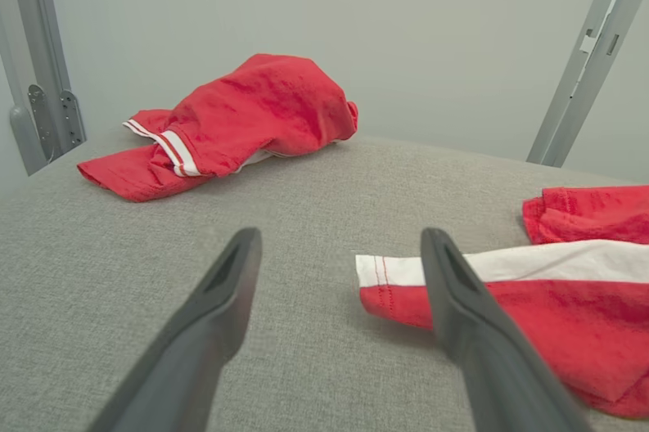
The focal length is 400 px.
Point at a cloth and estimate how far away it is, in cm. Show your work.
Location: (268, 111)
Opposite edges: (78, 166), (339, 86)
Span in the image = √((339 - 78)² + (166 - 86)²) = 273 px
True span ≈ 24.0 cm
Depth = focal length · true span / span in the image = 400 · 24.0 / 273 = 35.2 cm
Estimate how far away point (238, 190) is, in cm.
34.1
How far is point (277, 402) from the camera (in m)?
0.198
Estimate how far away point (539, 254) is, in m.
0.215
